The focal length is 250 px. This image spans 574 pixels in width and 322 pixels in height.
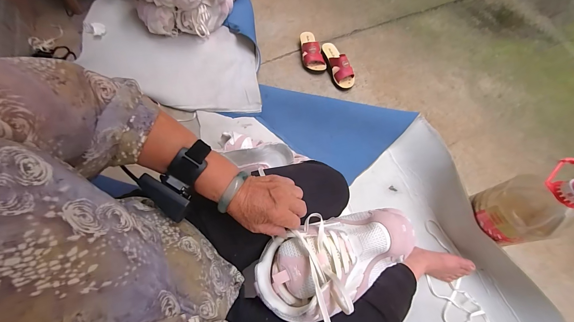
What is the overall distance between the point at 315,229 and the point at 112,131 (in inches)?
11.52

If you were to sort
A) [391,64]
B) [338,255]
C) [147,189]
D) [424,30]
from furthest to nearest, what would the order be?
[424,30]
[391,64]
[338,255]
[147,189]

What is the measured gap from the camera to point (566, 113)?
97.7 cm

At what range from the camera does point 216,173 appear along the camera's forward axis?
1.028 ft

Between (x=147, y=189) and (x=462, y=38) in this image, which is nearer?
(x=147, y=189)

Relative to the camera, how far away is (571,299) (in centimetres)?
69.9

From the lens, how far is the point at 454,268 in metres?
0.677

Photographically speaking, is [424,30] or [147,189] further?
[424,30]

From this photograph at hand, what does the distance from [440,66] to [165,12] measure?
1168 millimetres

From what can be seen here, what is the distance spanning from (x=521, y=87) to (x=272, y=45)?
1064 millimetres

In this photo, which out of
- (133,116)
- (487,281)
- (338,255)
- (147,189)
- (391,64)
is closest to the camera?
(133,116)

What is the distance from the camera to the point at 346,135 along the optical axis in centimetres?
88.7

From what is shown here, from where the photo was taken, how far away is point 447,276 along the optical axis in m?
0.697

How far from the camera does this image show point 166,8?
101.1 centimetres

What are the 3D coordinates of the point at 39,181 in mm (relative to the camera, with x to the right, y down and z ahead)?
(-172, 15, 174)

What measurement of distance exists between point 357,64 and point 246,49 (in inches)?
18.40

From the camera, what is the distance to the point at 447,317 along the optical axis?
669mm

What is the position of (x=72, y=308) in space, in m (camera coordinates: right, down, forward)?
(-0.139, 0.096, 0.162)

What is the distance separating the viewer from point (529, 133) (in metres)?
0.934

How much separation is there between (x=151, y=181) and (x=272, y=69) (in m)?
0.856

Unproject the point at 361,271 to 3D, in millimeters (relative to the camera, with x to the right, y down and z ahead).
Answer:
(111, 164, 374)

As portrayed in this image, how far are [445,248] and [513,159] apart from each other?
0.444m

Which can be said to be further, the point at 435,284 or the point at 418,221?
the point at 418,221
